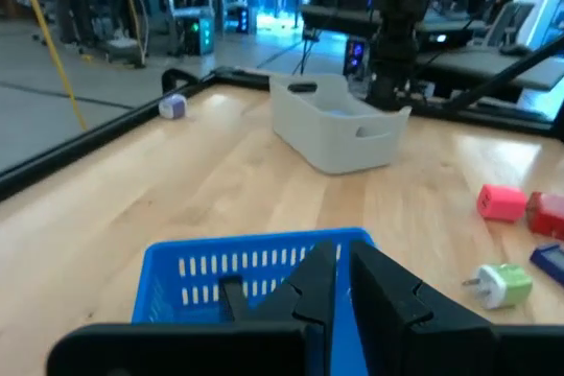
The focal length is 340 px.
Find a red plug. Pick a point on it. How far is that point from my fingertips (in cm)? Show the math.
Where the fingertips would meet: pixel (341, 250), depth ≈ 11.0 cm
Red plug: pixel (500, 202), depth ≈ 38.0 cm
Forward = object depth − fingertip depth = 38.0 − 11.0 = 27.0 cm
Right of the fingertips ≈ 20.6 cm
Down from the fingertips ≈ -0.7 cm
Total distance = √(forward² + right² + down²) = √(27.0² + 20.6² + (-0.7)²) = 34.0 cm
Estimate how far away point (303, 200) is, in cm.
39.0
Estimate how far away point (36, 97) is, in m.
2.780
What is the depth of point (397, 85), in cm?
69.2
